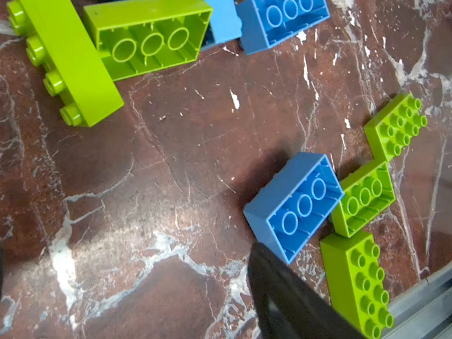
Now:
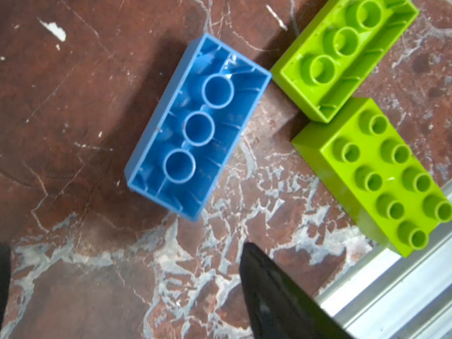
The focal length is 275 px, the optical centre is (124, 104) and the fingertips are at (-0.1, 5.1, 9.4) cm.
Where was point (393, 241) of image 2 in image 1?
[362, 329]
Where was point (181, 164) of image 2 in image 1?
[289, 222]
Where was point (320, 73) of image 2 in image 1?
[350, 207]
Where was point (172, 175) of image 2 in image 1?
[284, 227]
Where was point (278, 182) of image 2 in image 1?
[306, 264]
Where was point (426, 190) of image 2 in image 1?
[385, 302]
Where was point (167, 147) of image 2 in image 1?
[287, 207]
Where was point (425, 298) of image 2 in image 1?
out of view
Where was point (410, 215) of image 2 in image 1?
[373, 316]
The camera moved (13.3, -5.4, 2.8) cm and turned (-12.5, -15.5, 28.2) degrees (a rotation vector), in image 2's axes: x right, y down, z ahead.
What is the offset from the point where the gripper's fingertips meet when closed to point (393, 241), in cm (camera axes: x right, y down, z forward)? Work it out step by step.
Same point in image 1: (362, 329)
Lens distortion: small
Without the rotation = (362, 329) rotated by (12.5, 15.5, -28.2) degrees = (589, 124)
Shift in x = 589 - 393 = 196 px
Pixels from centre = 589 - 124 = 465 px
Depth = (focal length * move right - pixels from centre * move ahead) / shift = (275 * 13.3 - 465 * 2.8) / 196 = (3657.5 - 1302) / 196 = 2355.5 / 196 = 12.0 cm
Right of the camera ≈ 11.8 cm
Down from the camera ≈ 5.6 cm
Offset = (right, down, depth) - fingertips = (11.8, 5.6, 12.0) - (-0.1, 5.1, 9.4) = (11.9, 0.5, 2.6) cm
Between the fingers? no
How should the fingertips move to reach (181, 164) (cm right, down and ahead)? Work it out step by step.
Same point in image 1: (289, 222)
Lens distortion: small
Without the rotation = (289, 222) rotated by (12.5, 15.5, -28.2) degrees = (434, 50)
Shift in x = 434 - 181 = 253 px
Pixels from centre = 434 - 124 = 310 px
Depth = (focal length * move right - pixels from centre * move ahead) / shift = (275 * 13.3 - 310 * 2.8) / 253 = (3657.5 - 868) / 253 = 2789.5 / 253 = 11.0 cm
Right of the camera ≈ 2.3 cm
Down from the camera ≈ 2.2 cm
Offset = (right, down, depth) - fingertips = (2.3, 2.2, 11.0) - (-0.1, 5.1, 9.4) = (2.4, -2.9, 1.6) cm
Between the fingers? no
